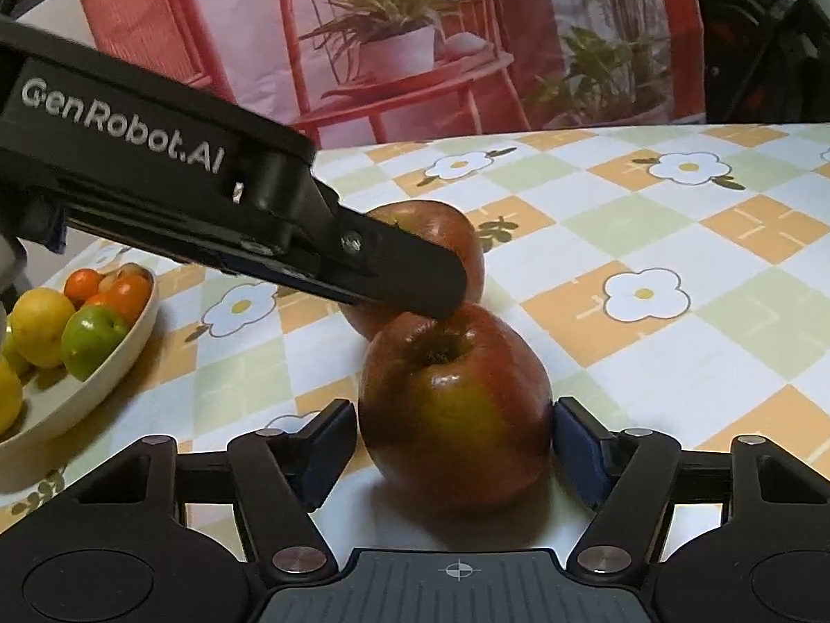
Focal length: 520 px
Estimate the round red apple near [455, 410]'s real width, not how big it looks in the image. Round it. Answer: 5cm
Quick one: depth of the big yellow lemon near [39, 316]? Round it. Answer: 26cm
